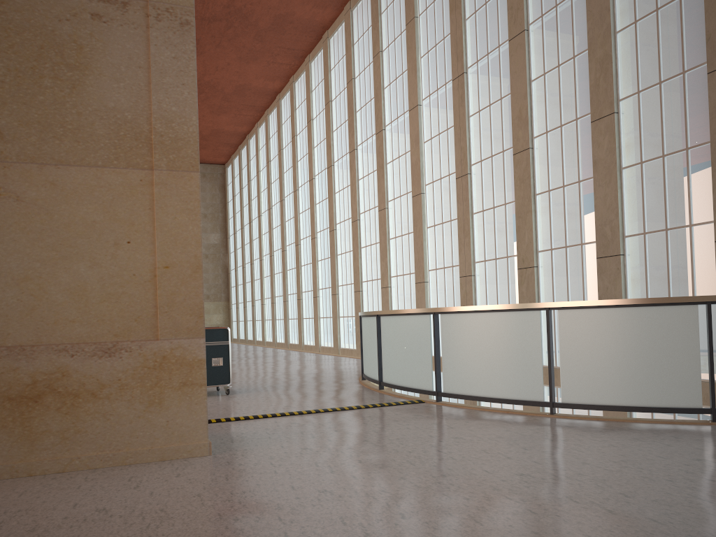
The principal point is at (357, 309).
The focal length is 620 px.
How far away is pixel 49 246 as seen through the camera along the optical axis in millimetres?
7080

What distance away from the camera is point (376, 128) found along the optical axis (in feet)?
92.2

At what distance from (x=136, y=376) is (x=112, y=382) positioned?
278 mm

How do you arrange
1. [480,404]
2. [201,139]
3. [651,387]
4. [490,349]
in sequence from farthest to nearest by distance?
[201,139] → [480,404] → [490,349] → [651,387]

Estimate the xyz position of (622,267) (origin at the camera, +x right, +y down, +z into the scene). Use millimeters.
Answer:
(6476, -1018, 15142)

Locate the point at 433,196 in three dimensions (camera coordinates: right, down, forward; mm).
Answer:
(2885, -4335, 23748)

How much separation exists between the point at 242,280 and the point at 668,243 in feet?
150

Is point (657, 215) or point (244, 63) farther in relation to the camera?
point (244, 63)

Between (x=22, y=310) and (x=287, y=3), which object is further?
(x=287, y=3)

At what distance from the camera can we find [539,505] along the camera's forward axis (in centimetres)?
522

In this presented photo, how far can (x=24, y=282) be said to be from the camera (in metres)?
6.97

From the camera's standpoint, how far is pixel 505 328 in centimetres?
1020

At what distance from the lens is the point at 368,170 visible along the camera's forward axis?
29398 millimetres

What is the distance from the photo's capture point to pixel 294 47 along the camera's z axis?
117 feet

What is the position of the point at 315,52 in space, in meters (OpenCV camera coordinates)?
(-2.44, -14.77, 35.67)

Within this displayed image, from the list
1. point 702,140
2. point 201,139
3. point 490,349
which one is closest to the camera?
point 490,349

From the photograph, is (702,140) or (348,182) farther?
(348,182)

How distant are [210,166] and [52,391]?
57.0m

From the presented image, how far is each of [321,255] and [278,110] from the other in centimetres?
1328

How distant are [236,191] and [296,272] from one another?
810 inches

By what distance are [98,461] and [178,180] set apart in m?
3.47

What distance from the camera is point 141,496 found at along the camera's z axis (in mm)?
5939

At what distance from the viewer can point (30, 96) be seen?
7.04m
